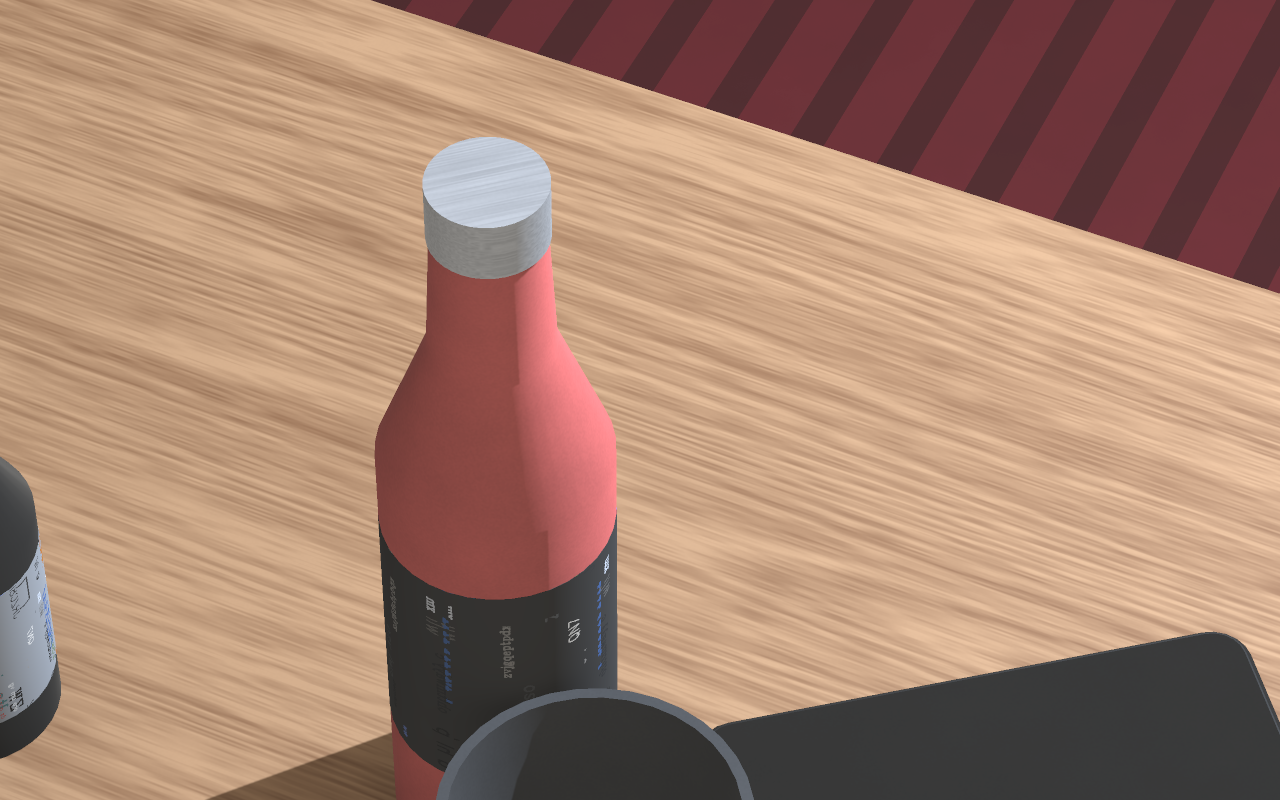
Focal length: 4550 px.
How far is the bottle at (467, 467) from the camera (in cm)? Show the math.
True size: about 5.9 cm
Edges: (375, 469), (615, 465)
Apparent size = sqrt((615 - 375)^2 + (469 - 465)^2) = 240 px
Distance from the camera = focal length * true size / apparent size = 4550 * 5.9 / 240 = 111.9 cm
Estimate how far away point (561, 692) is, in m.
1.155
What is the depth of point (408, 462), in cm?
110.8
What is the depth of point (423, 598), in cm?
113.3
